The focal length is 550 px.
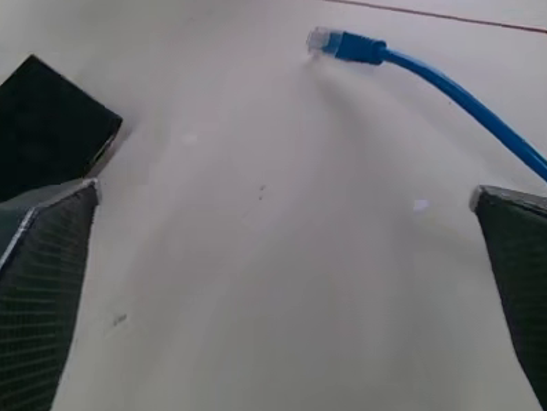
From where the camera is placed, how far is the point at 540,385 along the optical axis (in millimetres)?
84

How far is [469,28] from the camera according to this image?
0.725 ft

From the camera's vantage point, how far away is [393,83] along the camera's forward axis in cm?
21.2

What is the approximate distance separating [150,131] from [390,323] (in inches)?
4.85

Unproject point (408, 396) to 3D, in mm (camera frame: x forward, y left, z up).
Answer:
(143, -34, -49)

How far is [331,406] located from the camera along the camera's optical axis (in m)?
0.149

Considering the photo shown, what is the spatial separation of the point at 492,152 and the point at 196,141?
0.108 metres

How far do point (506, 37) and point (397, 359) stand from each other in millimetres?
137

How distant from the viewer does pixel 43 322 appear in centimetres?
7.2

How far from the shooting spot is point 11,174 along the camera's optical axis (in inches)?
8.22

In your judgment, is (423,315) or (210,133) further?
(210,133)

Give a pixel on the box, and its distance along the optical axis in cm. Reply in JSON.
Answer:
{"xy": [26, 128], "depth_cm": 21.6}

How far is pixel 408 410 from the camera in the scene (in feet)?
0.461

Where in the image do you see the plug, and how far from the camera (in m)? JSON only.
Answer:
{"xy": [341, 44], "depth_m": 0.218}

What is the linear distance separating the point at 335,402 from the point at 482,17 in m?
0.164

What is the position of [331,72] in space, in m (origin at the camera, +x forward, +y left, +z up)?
(0.221, -0.023, 0.054)

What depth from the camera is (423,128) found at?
19.7cm

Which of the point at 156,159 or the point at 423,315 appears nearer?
the point at 423,315
